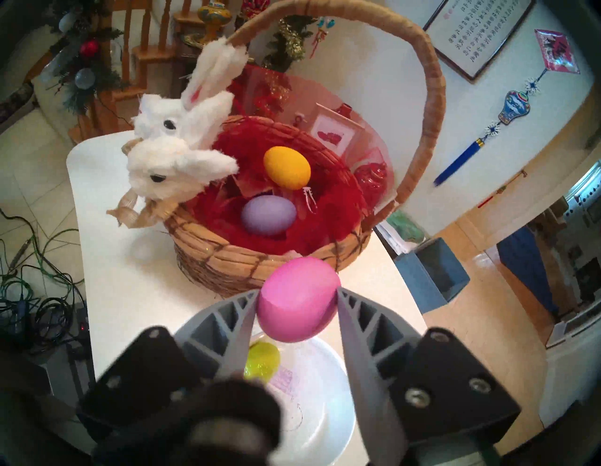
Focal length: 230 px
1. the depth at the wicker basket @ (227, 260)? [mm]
170
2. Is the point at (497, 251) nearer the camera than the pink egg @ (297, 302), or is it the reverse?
pink egg @ (297, 302)
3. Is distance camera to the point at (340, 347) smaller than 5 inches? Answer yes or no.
no
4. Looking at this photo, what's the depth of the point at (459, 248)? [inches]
83.2
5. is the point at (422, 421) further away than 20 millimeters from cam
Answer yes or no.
yes
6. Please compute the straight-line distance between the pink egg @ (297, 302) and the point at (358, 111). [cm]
148.5
